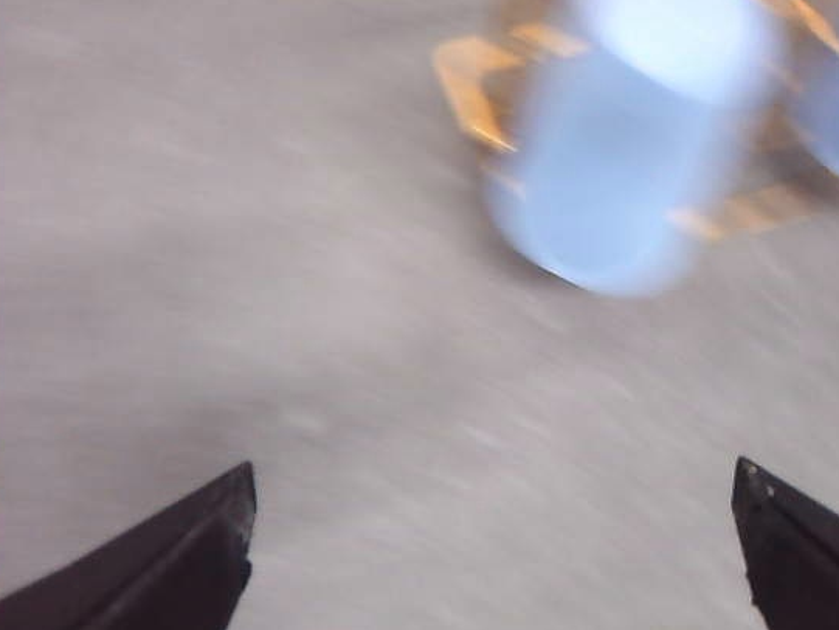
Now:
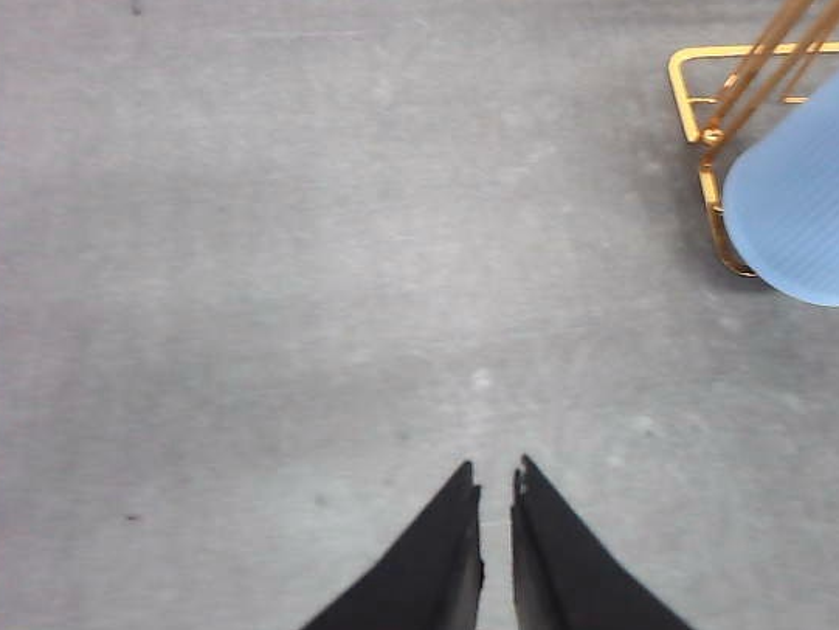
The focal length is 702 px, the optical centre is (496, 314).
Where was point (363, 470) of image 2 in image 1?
hidden
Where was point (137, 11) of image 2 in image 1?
out of view
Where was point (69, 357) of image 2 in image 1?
out of view
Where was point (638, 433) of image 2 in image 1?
[464, 444]
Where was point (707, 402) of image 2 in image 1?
[530, 400]
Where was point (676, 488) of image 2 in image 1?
[508, 490]
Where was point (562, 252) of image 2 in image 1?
[368, 275]
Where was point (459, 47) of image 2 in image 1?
[238, 84]
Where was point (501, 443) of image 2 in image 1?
[325, 479]
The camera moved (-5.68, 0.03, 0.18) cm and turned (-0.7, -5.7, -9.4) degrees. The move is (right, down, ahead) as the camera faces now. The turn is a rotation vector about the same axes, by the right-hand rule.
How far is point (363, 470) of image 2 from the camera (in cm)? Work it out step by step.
In image 1: hidden, so can't triangulate
Depth by eye ≈ 30.2 cm
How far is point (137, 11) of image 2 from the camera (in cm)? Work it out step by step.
In image 1: out of view, so can't triangulate
Depth by eye ≈ 36.1 cm
